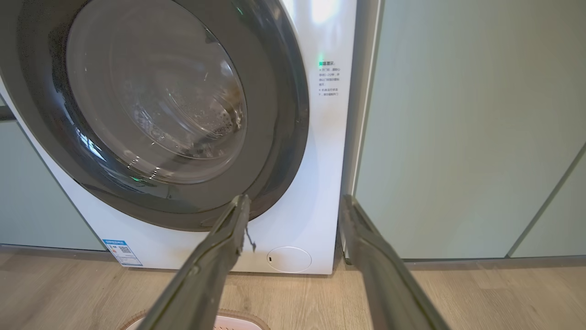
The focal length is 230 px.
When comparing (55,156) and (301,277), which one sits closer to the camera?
(55,156)

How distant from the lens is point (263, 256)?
0.560 meters

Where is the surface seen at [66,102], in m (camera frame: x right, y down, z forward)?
(-0.382, -0.102, 0.368)

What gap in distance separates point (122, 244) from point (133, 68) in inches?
17.89

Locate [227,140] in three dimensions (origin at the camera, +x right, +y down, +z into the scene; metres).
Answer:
(-0.118, -0.041, 0.417)

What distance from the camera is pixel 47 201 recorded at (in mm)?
519

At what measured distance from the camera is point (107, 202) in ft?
1.453

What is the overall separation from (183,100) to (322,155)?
0.262 metres

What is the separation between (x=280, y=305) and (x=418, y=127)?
1.685ft

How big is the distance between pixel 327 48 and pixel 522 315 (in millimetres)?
751

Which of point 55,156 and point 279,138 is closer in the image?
point 279,138

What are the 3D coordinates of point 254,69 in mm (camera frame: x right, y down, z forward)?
(-50, -127, 308)

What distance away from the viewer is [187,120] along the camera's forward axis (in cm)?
41.1

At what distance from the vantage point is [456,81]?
347 millimetres

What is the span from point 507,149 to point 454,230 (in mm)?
213

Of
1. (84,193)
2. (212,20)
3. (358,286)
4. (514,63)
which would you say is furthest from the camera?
(358,286)

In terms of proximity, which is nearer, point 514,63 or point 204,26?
point 204,26

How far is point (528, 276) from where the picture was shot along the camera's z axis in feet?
1.912

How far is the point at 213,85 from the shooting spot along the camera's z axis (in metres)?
0.368

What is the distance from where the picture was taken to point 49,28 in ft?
0.982

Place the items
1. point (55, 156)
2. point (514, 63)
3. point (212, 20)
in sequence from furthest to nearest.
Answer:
point (55, 156)
point (514, 63)
point (212, 20)

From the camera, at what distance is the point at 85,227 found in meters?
0.564

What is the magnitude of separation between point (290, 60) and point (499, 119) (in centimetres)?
37.5
